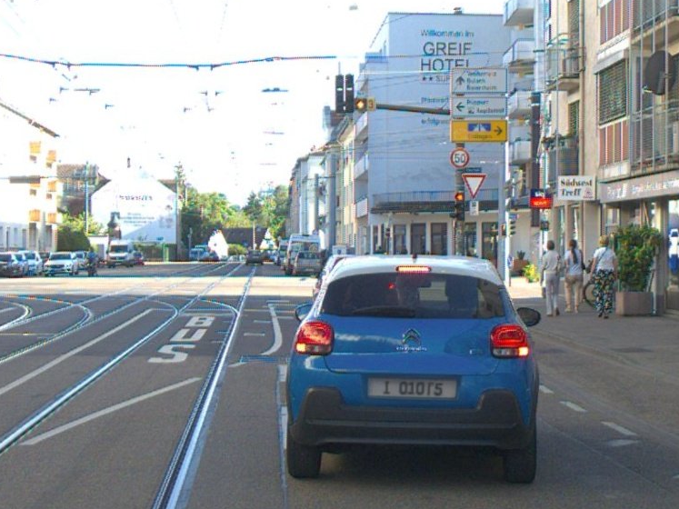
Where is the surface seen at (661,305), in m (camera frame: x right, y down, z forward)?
(6.99, 1.06, 31.80)

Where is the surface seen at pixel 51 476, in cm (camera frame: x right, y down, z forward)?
(-191, 140, 977)

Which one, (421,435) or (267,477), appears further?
(267,477)

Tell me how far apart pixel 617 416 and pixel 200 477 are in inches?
220

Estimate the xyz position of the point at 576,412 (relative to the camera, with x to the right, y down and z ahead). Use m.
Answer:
(2.33, 1.47, 14.35)

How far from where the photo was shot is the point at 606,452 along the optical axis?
450 inches

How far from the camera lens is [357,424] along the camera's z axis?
9.18 meters

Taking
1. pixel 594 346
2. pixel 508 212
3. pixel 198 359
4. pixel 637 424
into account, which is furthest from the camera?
pixel 508 212

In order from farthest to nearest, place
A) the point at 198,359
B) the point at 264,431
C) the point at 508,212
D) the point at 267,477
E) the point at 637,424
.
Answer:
the point at 508,212
the point at 198,359
the point at 637,424
the point at 264,431
the point at 267,477

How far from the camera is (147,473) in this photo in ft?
32.3

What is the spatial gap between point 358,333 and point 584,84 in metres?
31.0

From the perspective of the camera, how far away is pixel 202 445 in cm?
1133

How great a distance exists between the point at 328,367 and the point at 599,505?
6.13 feet

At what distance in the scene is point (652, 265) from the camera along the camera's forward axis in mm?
32337

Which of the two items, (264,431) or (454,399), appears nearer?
(454,399)

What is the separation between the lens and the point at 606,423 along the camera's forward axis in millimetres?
13441

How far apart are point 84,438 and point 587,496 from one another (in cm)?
438

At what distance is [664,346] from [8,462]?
13875 mm

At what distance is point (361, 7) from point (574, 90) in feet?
53.2

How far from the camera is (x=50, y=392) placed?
51.2 ft

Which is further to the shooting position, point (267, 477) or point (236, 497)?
point (267, 477)

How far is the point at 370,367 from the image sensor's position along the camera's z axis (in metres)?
9.26

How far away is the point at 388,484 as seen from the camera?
9676 millimetres
